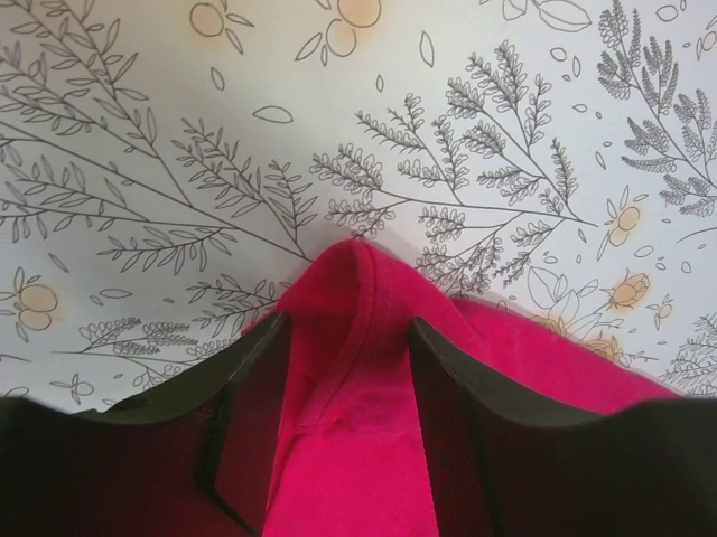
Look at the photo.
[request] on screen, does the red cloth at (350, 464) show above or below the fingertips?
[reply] below
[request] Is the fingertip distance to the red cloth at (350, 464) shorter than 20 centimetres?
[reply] yes
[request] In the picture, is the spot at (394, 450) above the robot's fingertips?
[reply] no
